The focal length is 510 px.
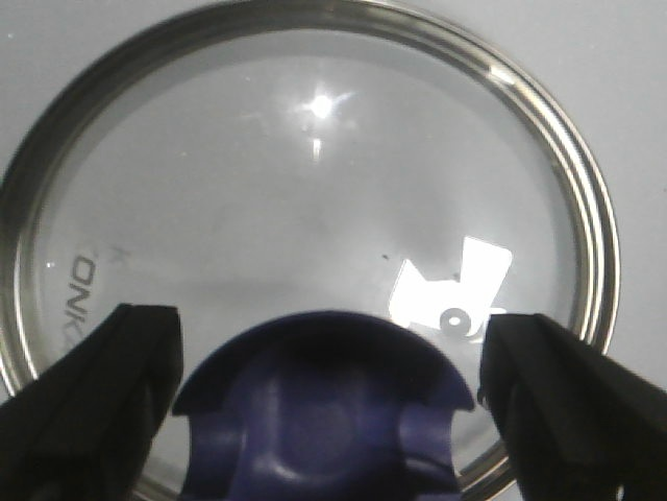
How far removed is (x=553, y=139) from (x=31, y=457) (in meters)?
0.136

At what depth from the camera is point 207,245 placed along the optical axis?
14.5 cm

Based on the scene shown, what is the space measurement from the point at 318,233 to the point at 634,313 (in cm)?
10.3

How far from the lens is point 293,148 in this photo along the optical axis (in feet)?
0.454

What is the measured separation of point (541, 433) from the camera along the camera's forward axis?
0.258ft

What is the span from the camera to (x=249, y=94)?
133 mm

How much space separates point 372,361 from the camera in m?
0.101

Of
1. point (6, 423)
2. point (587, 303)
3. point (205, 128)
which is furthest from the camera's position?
point (587, 303)

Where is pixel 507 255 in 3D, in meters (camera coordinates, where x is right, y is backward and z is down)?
(0.052, -0.153, 0.008)

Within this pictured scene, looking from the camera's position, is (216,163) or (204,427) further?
(216,163)

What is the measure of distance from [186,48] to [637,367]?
169 mm

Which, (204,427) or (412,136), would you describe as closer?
(204,427)

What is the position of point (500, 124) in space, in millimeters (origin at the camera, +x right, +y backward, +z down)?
(45, -140, -28)

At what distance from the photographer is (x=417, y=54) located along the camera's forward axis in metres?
0.133

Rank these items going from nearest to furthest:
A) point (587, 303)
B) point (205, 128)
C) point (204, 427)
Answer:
point (204, 427) < point (205, 128) < point (587, 303)

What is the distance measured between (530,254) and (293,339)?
0.088 meters

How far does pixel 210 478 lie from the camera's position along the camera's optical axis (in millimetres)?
100

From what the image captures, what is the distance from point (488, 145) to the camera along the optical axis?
0.142 meters

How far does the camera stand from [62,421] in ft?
0.240

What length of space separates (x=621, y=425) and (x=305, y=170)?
9.4 cm

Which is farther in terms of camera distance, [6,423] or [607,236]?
[607,236]

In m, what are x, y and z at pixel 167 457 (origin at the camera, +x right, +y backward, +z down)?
(-0.054, -0.165, 0.074)
